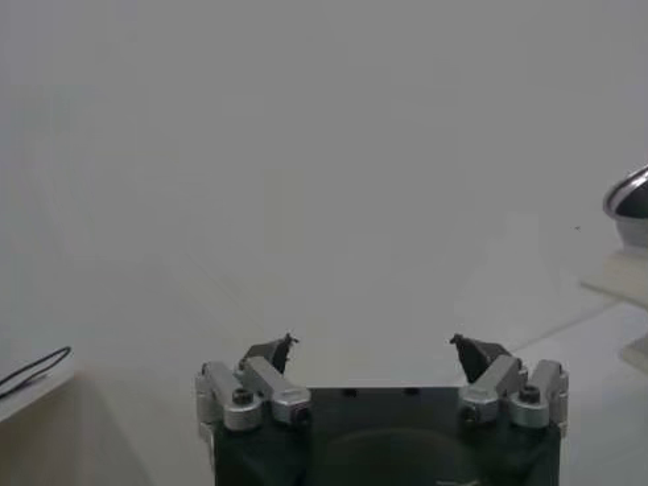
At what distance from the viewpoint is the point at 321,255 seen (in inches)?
24.12

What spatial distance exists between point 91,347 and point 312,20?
0.55m

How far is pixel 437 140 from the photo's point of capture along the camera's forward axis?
0.59m

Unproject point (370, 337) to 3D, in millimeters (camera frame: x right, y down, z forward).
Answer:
(68, 136, 625)

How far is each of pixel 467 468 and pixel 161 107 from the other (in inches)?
23.33

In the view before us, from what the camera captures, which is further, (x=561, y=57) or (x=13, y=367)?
(x=13, y=367)

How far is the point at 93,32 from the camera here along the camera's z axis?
1.933 ft

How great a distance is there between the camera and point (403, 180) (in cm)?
59.5

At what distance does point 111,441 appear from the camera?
66.7 cm

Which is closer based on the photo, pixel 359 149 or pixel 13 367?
pixel 359 149

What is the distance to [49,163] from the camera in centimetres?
61.2

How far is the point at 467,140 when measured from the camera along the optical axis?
584 millimetres

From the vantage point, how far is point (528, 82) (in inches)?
22.48

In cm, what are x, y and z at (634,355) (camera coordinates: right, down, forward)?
(20.4, 7.4, 27.0)

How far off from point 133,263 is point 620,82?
28.26 inches

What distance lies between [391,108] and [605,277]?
0.39 metres

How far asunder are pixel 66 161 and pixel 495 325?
642mm

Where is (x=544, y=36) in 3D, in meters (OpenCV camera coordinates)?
(0.296, -0.277, 0.562)

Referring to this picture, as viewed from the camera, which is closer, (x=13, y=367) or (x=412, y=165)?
(x=412, y=165)

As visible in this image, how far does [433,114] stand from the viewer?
0.58 metres

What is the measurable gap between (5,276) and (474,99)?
2.293 ft
